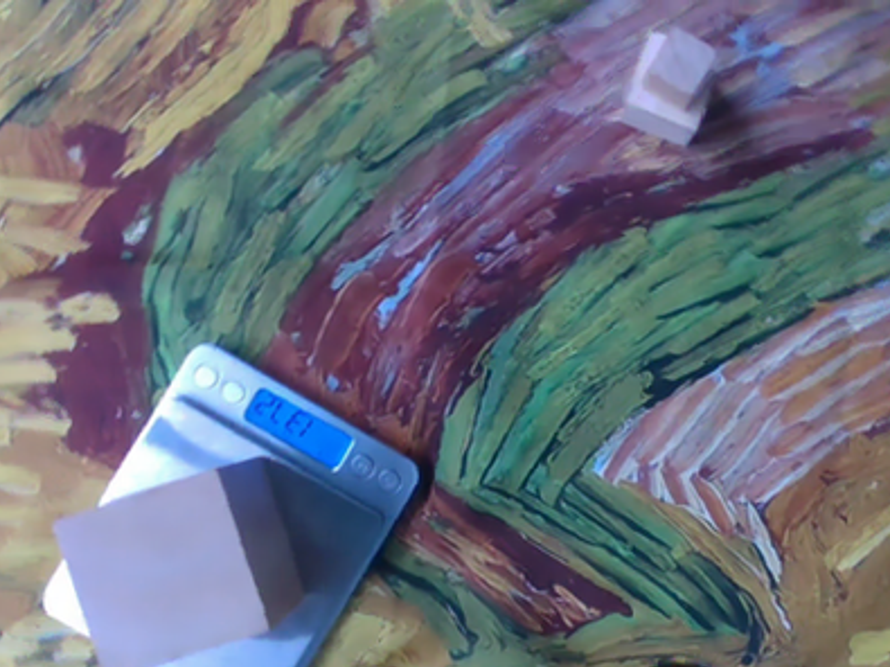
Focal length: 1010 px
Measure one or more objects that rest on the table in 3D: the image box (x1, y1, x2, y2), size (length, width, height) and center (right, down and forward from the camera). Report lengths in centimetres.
- small wooden block: [622, 34, 705, 146]; [3.2, 3.0, 3.0]; [9.0, -9.5, 40.9] cm

